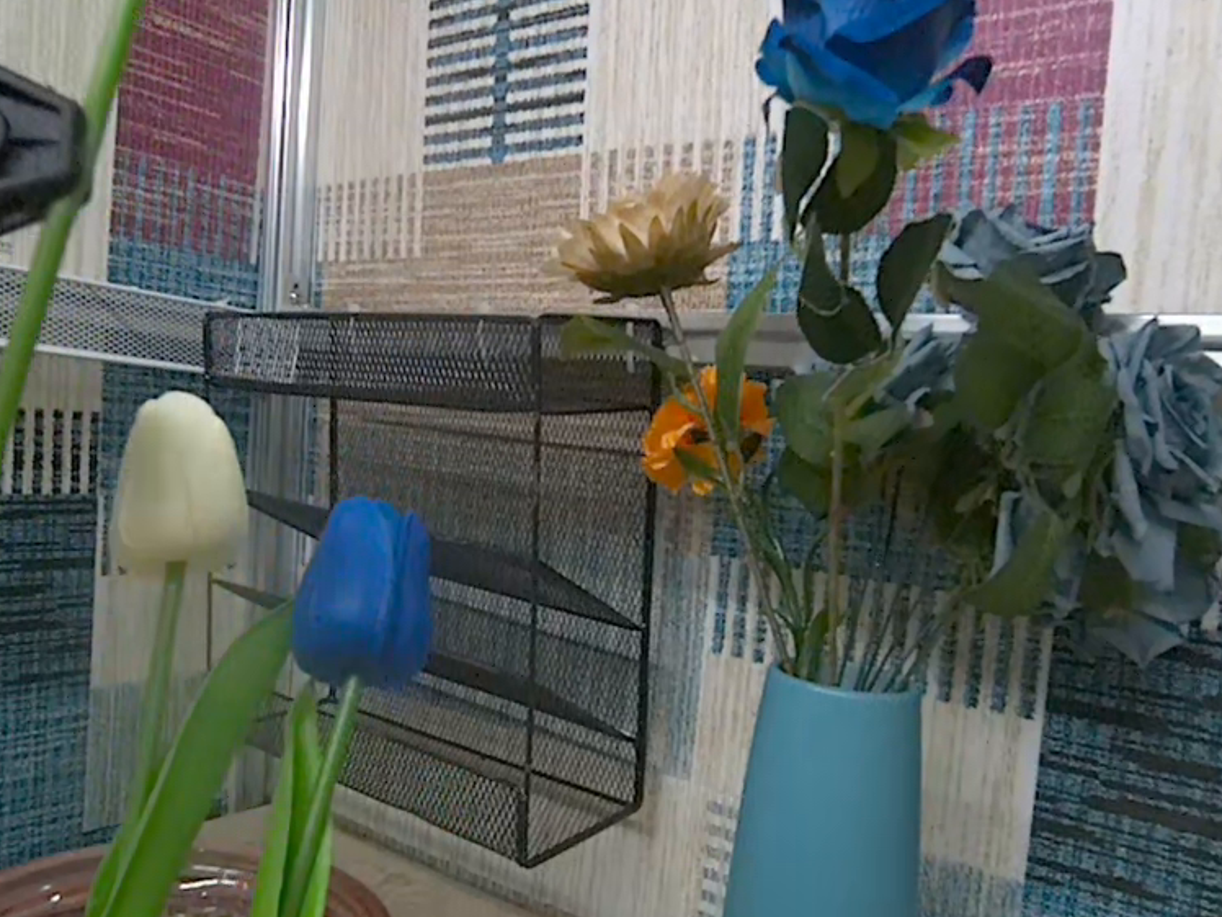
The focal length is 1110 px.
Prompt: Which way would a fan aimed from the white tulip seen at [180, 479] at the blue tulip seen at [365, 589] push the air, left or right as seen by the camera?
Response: right

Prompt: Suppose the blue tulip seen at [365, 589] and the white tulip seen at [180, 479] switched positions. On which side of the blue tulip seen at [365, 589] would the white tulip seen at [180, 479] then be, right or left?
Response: right

